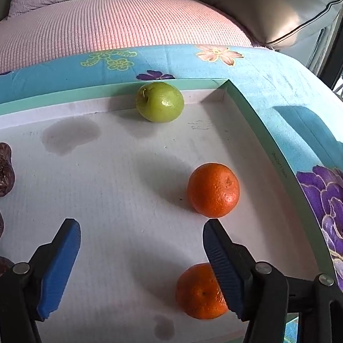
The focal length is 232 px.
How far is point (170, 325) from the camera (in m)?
0.12
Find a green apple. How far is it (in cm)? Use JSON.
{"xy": [159, 102], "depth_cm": 19.6}
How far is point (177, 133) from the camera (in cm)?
21.9
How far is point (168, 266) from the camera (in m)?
0.14
